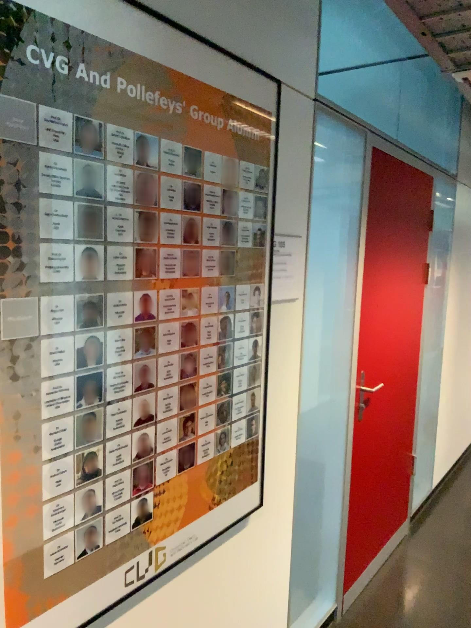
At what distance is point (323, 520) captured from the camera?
2314 millimetres

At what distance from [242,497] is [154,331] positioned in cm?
69

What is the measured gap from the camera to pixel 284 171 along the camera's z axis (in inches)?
64.8

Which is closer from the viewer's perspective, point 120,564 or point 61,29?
point 61,29

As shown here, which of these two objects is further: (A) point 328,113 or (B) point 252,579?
(A) point 328,113

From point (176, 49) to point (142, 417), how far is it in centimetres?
84

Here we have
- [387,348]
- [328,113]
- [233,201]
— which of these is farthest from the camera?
[387,348]

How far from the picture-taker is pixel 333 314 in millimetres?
2082

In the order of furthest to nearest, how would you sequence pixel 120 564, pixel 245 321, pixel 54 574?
1. pixel 245 321
2. pixel 120 564
3. pixel 54 574

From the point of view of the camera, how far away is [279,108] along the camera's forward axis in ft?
5.22

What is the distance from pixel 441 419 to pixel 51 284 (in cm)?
329

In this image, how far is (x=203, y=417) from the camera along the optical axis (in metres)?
1.38

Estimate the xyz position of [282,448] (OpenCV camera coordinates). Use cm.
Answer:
(16, 49, 180)

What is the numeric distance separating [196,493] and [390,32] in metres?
3.06

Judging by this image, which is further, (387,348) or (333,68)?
(333,68)

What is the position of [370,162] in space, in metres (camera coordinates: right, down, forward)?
(0.58, -0.62, 2.23)

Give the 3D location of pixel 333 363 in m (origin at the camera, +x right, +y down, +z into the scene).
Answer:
(0.41, 0.23, 2.15)

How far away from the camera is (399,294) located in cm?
270

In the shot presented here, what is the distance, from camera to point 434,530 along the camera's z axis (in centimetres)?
318

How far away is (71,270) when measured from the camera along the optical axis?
1.00 metres

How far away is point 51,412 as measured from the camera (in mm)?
995

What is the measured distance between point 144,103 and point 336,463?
1.80 m

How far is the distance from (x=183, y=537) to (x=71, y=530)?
0.41 metres
